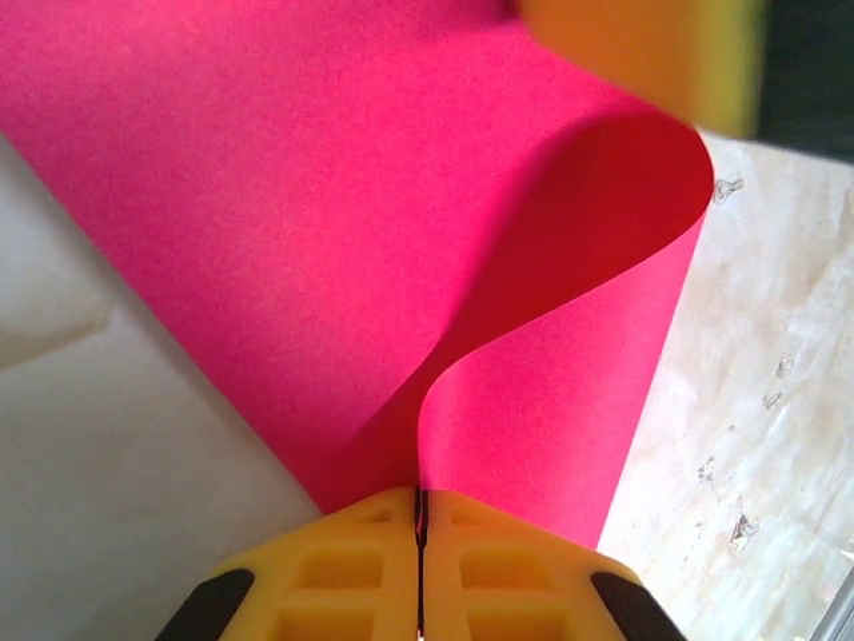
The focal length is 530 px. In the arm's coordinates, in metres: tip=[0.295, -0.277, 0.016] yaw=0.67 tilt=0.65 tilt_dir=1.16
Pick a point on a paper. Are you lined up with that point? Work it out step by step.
Paper: pixel (335, 200)
Spot straight below the gripper: (414, 510)
Gap right in the image ≈ -0.016 m
Gap up in the image ≈ 0.054 m
Image right, in the arm's axes = (cos(yaw), sin(yaw)) = (cos(0.67), sin(0.67)) = (0.784, 0.621)
Image up, in the arm's axes = (-sin(yaw), cos(yaw)) = (-0.621, 0.784)
Move = gap right · image right + gap up · image up = -0.016 · (0.784, 0.621) + 0.054 · (-0.621, 0.784) = (-0.046, 0.032) m
New position = tip + move = (0.295, -0.277) + (-0.046, 0.032) = (0.249, -0.245) m
Distance to move = √((-0.046)² + 0.032²) = 0.056 m
Lined up (within 0.02 m)? 0.056 ≥ 0.02, so no
